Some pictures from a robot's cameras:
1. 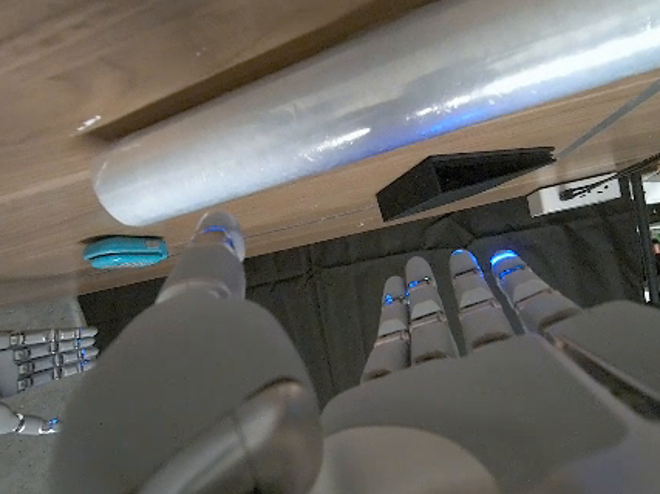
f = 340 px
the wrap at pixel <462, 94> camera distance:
14 cm
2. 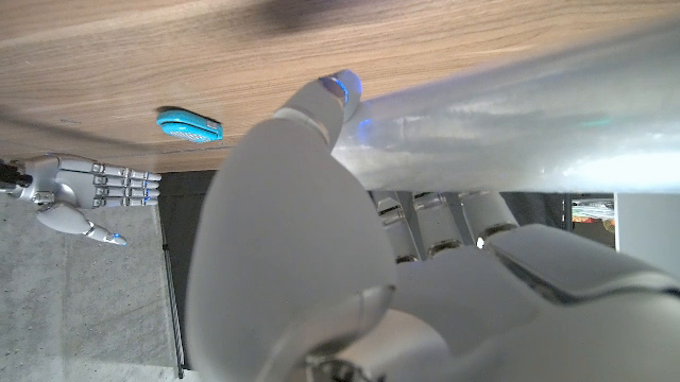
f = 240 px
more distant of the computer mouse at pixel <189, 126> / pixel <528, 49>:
The computer mouse at pixel <189, 126>
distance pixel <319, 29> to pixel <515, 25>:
17 cm
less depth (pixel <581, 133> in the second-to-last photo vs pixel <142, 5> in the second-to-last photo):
Pixel <142, 5> in the second-to-last photo
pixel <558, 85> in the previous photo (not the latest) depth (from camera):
14 cm
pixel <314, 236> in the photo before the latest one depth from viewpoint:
75 cm
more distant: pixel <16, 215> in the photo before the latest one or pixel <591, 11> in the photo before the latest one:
Pixel <16, 215> in the photo before the latest one
